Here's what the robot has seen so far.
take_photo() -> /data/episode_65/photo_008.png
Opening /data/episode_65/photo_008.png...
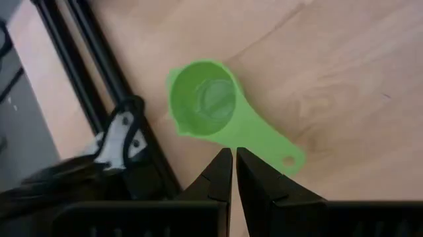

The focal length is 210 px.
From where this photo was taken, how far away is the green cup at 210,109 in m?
It's 0.220 metres away.
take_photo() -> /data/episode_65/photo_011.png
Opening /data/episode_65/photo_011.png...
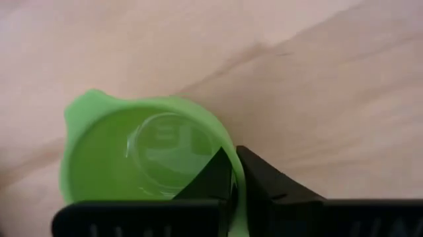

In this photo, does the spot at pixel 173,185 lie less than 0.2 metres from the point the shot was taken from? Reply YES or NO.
YES
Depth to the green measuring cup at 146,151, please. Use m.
Approximately 0.121 metres.
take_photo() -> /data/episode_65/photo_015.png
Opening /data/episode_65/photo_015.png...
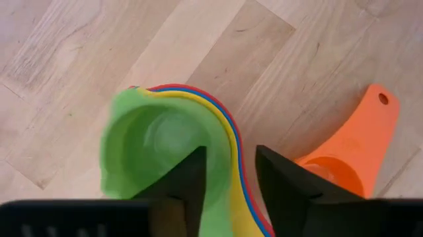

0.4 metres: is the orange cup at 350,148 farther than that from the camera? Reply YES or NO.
NO
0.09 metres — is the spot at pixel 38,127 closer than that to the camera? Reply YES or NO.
NO
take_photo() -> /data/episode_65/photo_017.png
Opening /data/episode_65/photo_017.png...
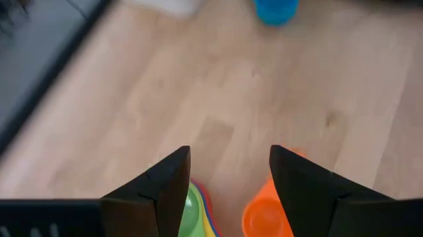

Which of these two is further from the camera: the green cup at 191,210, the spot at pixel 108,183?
My answer is the spot at pixel 108,183.
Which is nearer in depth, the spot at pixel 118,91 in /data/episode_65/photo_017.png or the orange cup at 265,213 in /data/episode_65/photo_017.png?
The orange cup at 265,213 in /data/episode_65/photo_017.png is closer.
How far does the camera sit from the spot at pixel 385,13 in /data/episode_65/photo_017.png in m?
Maybe 0.323 metres.
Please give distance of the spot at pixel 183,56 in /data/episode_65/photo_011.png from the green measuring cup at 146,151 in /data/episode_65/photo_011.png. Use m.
roughly 0.057 metres
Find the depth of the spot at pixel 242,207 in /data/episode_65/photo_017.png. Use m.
Roughly 0.277 metres.
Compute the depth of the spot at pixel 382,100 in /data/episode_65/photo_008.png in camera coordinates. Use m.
That's 0.168 metres.
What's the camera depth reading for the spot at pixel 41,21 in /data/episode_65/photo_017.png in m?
It's 0.467 metres away.
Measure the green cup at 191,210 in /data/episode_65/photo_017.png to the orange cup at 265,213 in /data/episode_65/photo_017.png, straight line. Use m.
The distance is about 0.094 metres.
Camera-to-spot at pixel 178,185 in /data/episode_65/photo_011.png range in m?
0.121 metres.
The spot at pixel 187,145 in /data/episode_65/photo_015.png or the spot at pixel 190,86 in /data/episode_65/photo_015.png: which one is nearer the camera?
Closer: the spot at pixel 187,145 in /data/episode_65/photo_015.png
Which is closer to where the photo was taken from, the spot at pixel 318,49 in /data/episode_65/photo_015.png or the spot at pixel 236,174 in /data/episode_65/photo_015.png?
The spot at pixel 236,174 in /data/episode_65/photo_015.png, it seems.
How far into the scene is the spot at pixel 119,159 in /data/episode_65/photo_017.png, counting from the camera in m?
The camera is 0.331 metres from the spot at pixel 119,159 in /data/episode_65/photo_017.png.
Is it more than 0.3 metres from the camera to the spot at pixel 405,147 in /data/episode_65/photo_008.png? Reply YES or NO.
NO
